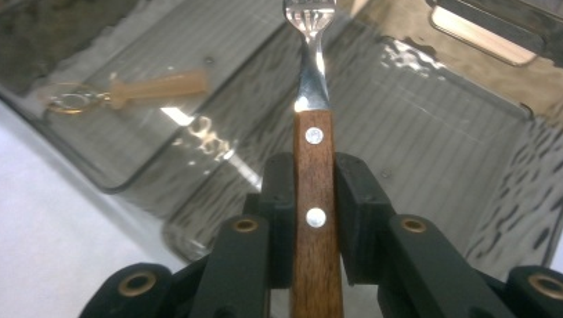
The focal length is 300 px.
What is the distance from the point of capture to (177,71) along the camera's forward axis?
0.888ft

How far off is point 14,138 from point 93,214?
0.101 metres

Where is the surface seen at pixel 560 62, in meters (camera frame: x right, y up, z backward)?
(0.213, 0.074, -0.225)

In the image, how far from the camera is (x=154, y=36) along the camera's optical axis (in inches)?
11.25

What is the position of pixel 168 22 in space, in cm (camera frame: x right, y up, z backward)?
(-11.0, 13.3, -29.2)

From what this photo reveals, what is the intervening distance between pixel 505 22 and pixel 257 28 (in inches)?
8.17

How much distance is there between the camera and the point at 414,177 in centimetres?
23.1

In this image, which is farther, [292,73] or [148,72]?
[148,72]

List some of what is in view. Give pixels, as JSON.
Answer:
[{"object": "fork", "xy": [313, 136]}]

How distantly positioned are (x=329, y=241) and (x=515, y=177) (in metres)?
0.203

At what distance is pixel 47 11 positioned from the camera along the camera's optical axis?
21.4 cm

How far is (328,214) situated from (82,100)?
0.852 ft

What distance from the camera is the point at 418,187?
0.748ft

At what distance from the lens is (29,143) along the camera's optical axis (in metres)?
0.245

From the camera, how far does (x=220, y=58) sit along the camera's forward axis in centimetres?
27.6

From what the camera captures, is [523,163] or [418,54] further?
[418,54]

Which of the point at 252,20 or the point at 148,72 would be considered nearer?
the point at 148,72

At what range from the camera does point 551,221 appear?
149 millimetres
